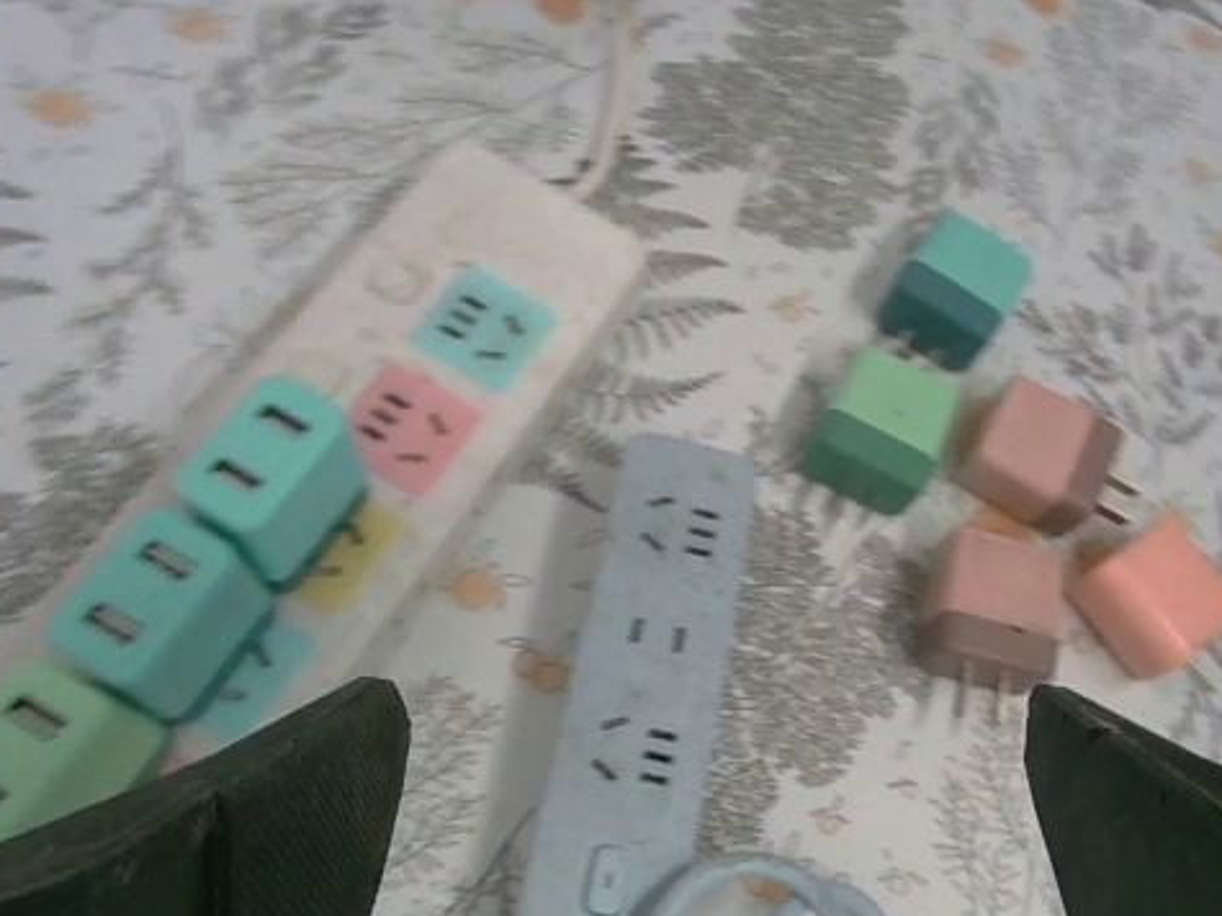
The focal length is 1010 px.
If the image were rotated 90 degrees clockwise, would the loose green plug at pixel (881, 428) be above or below the grey-blue strip at pixel (636, 690)? Answer in JSON.
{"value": "below"}
If the salmon plug at pixel (1156, 593) is dragged toward the loose green plug at pixel (881, 428), which side of the salmon plug at pixel (1156, 593) leads, right or left? Answer in JSON.
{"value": "left"}
To keep a napkin apart from the loose teal plug at pixel (958, 286), which side of the photo, left or right, should it be placed on? Answer in JSON.
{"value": "left"}
If the salmon plug at pixel (1156, 593) got shoved away from the grey-blue strip at pixel (636, 690), would it move to the right from the camera's view? Answer in JSON.
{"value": "yes"}
Pulling the loose teal plug at pixel (958, 286) to centre it in the picture: is the trailing edge its left or right side? Answer in JSON.
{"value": "right"}
